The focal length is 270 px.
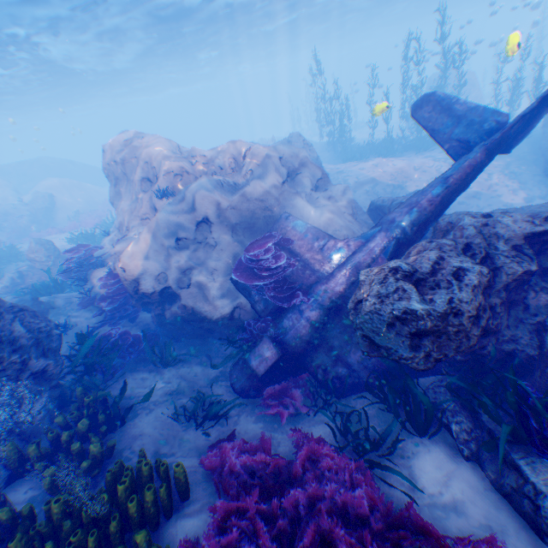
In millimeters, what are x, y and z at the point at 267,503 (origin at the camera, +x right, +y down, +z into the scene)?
(-96, 3422, 4094)

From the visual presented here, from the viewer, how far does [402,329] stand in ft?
13.3

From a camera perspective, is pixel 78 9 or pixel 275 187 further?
pixel 78 9

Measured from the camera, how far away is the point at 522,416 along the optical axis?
3.68 meters

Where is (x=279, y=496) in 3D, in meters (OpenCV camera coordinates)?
(0.08, 3.17, 3.91)

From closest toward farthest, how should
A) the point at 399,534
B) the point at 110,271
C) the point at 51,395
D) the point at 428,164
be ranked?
the point at 399,534 → the point at 51,395 → the point at 110,271 → the point at 428,164

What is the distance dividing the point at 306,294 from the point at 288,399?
2443mm

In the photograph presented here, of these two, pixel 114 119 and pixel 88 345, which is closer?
pixel 88 345

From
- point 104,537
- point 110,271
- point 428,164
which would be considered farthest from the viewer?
point 428,164

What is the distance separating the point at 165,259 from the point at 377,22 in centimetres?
5350

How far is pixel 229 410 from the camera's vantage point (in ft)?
20.7

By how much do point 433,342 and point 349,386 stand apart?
2.80m

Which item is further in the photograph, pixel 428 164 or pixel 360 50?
pixel 360 50

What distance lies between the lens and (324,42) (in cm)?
4591

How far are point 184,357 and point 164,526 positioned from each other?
479 cm

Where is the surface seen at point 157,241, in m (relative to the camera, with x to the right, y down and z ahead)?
(-3.58, -0.98, 8.39)

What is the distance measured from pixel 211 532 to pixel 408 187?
16.7 meters

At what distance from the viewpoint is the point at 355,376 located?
6215mm

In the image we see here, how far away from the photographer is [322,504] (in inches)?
129

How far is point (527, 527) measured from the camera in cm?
313

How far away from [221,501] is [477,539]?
2984 mm

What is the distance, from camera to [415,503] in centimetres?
371

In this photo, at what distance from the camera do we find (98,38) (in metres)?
21.5
